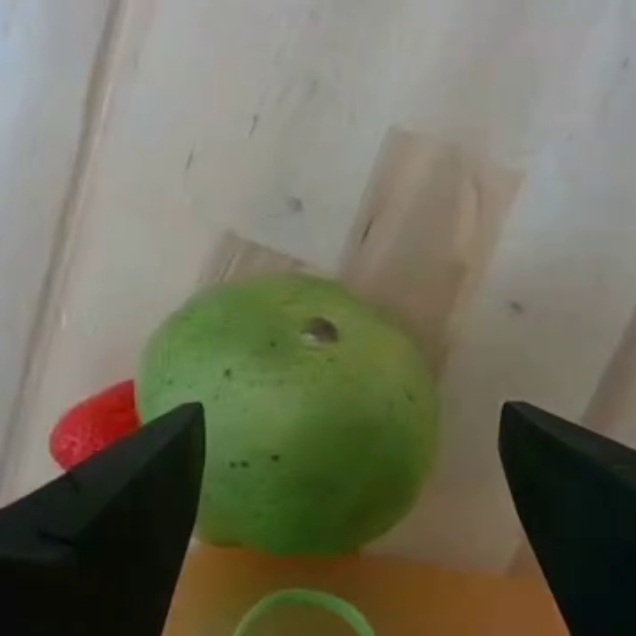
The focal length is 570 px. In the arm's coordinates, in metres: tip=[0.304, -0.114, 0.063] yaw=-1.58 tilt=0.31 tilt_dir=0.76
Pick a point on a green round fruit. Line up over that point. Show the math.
Green round fruit: at (290, 433)
Going straight down, the gripper lands at: (366, 399)
Error right in the image ≈ -0.015 m
Error up in the image ≈ -0.006 m
Image right, in the arm's axes = (cos(yaw), sin(yaw)) = (cos(-1.58), sin(-1.58)) = (-0.009, -1.000)
Image up, in the arm's axes = (-sin(yaw), cos(yaw)) = (1.000, -0.009)
Move = error right * image right + error up * image up = -0.015 * (-0.009, -1.000) + (-0.006) * (1.000, -0.009) = (-0.006, 0.015) m
Goal = tip + move = (0.304, -0.114) + (-0.006, 0.015) = (0.298, -0.099) m
Length of the move = sqrt((-0.006)^2 + 0.015^2) = 0.016 m
Already lined up (within 0.02 m)? 0.016 < 0.02, so yes
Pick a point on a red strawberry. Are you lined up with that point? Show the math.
Red strawberry: at (96, 424)
Going straight down, the gripper lands at: (366, 399)
Error right in the image ≈ -0.090 m
Error up in the image ≈ -0.022 m
Image right, in the arm's axes = (cos(yaw), sin(yaw)) = (cos(-1.58), sin(-1.58)) = (-0.009, -1.000)
Image up, in the arm's axes = (-sin(yaw), cos(yaw)) = (1.000, -0.009)
Move = error right * image right + error up * image up = -0.090 * (-0.009, -1.000) + (-0.022) * (1.000, -0.009) = (-0.021, 0.090) m
Goal = tip + move = (0.304, -0.114) + (-0.021, 0.090) = (0.283, -0.024) m
Length of the move = sqrt((-0.021)^2 + 0.090^2) = 0.092 m
Lined up (within 0.02 m)? 0.092 >= 0.02, so no
